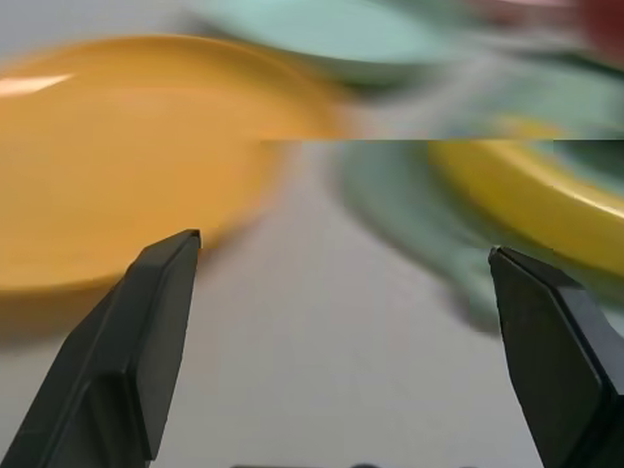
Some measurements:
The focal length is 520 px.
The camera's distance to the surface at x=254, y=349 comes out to 178 millimeters.
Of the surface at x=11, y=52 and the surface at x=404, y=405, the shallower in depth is the surface at x=404, y=405.
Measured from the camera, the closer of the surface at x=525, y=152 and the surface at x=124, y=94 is the surface at x=525, y=152.
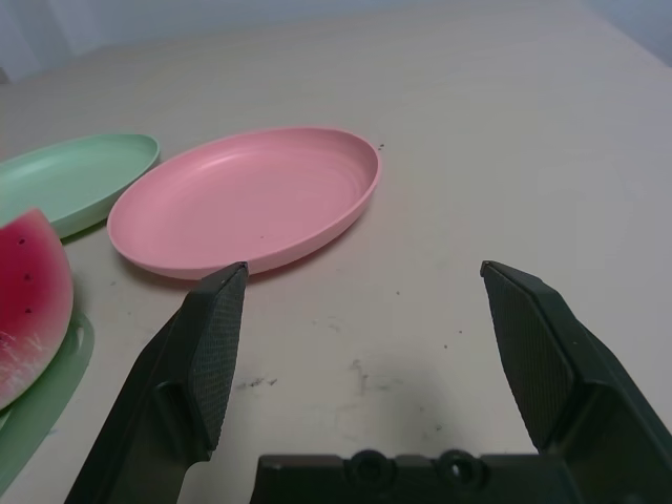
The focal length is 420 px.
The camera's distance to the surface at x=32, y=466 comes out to 164 millimeters.
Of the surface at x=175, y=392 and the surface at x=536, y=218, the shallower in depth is the surface at x=175, y=392.
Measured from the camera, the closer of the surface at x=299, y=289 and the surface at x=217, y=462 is the surface at x=217, y=462.
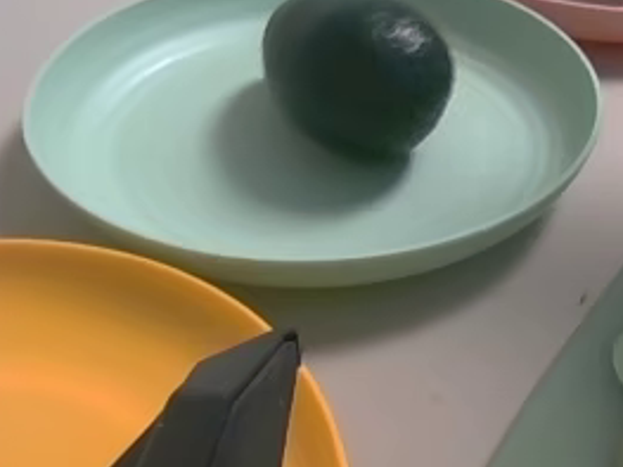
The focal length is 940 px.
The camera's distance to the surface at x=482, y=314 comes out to 275 millimeters.
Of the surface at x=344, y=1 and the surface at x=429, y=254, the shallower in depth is the surface at x=429, y=254.
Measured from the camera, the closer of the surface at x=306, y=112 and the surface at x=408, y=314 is the surface at x=408, y=314.
